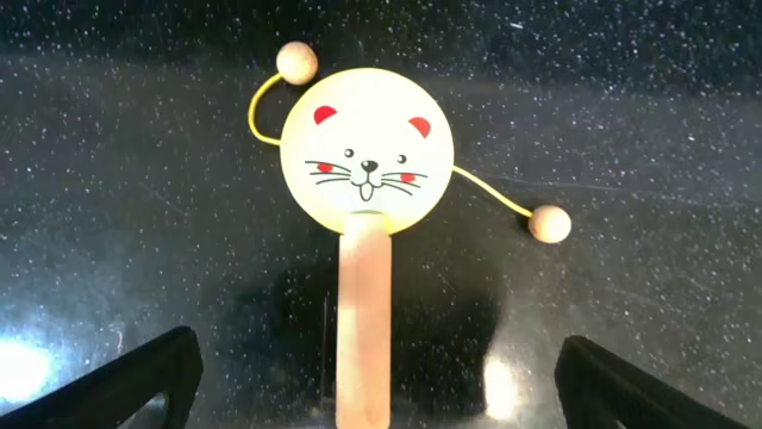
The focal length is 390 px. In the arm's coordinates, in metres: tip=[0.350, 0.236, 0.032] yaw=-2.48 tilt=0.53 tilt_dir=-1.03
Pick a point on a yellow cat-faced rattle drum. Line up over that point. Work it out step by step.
Yellow cat-faced rattle drum: at (366, 138)
Going straight down, the gripper lands at: (377, 326)
Gap right in the image ≈ -0.005 m
Gap up in the image ≈ 0.054 m
Image right, in the arm's axes = (cos(yaw), sin(yaw)) = (cos(-2.48), sin(-2.48)) = (-0.789, -0.614)
Image up, in the arm's axes = (-sin(yaw), cos(yaw)) = (0.614, -0.789)
Move = gap right × image right + gap up × image up = -0.005 × (-0.789, -0.614) + 0.054 × (0.614, -0.789) = (0.037, -0.040) m
Goal = tip + move = (0.350, 0.236) + (0.037, -0.040) = (0.387, 0.196) m
Distance to move = √(0.037² + (-0.040)²) = 0.054 m
Lined up to begin with (within 0.02 m)? 0.054 ≥ 0.02, so no
